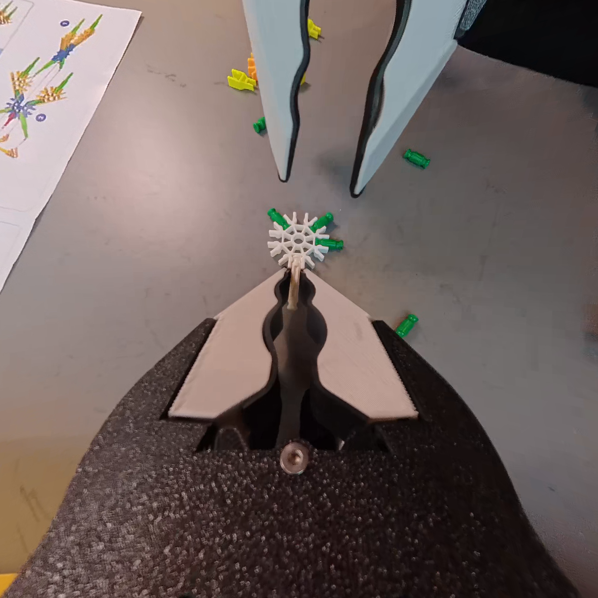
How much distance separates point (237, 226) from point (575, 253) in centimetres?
22.2

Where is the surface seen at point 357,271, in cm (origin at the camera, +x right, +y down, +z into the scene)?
(3.7, -1.7, 15.8)

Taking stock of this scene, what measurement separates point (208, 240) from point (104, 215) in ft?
0.225

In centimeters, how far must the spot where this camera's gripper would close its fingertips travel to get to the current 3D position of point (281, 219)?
3.8

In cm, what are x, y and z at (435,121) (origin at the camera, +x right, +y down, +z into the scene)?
(10.2, -13.3, 18.7)

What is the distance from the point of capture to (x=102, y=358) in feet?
0.460

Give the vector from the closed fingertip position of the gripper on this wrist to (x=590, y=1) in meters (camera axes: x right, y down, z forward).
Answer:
(0.209, -0.199, 0.027)

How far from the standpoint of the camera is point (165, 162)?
6.75 inches

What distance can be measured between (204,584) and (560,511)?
188 millimetres

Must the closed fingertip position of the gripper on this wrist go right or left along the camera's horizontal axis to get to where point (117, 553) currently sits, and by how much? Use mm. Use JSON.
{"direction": "left", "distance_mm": 29}

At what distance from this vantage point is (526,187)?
17.6 centimetres

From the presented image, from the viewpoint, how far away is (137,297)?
14.9 cm

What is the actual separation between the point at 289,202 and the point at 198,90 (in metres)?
0.115

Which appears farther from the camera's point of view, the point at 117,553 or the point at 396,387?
the point at 396,387

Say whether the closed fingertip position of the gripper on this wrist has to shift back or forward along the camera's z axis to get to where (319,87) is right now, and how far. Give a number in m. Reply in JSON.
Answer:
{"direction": "forward", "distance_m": 0.038}

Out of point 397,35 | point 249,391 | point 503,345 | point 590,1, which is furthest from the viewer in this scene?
point 590,1

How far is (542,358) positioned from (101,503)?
0.208 metres

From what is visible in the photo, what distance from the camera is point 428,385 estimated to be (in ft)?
0.238

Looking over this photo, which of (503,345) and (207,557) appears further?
(503,345)

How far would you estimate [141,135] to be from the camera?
0.576ft

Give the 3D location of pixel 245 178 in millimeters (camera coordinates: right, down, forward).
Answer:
(-37, -82, 171)

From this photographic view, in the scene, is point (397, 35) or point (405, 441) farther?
point (397, 35)

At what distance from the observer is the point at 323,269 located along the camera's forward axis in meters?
0.158

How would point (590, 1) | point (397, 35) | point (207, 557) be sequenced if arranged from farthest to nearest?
point (590, 1) > point (397, 35) > point (207, 557)

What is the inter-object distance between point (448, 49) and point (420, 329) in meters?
0.126

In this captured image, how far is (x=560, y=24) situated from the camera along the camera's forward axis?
0.184 meters

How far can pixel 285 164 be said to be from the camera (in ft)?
0.421
